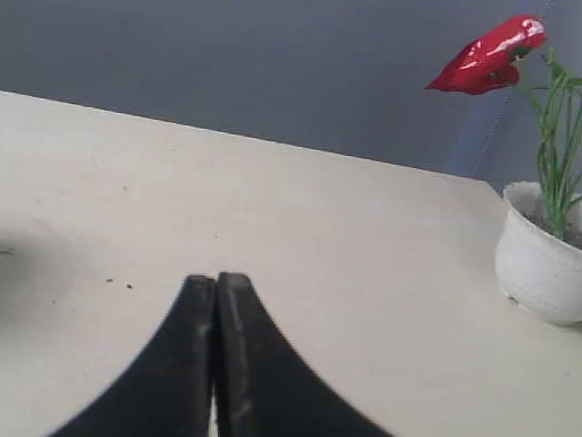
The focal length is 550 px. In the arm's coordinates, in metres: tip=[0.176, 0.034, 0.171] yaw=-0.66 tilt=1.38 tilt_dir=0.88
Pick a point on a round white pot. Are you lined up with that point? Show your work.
Round white pot: pixel (537, 279)
Where the gripper would land if lowered vertically: below the picture
Error right in the picture ≈ 0.301 m
Error up in the picture ≈ 0.259 m
Picture right, in the arm's axes = (cos(yaw), sin(yaw)) = (cos(-0.66), sin(-0.66)) = (0.790, -0.613)
Picture up, in the arm's axes = (-sin(yaw), cos(yaw)) = (0.613, 0.790)
Move = error right * picture right + error up * picture up = 0.301 * (0.790, -0.613) + 0.259 * (0.613, 0.790) = (0.397, 0.020) m
New position = tip + move = (0.176, 0.034) + (0.397, 0.020) = (0.573, 0.054) m
Distance to move = sqrt(0.397^2 + 0.020^2) = 0.398 m
Lined up (within 0.02 m)? 0.398 >= 0.02, so no
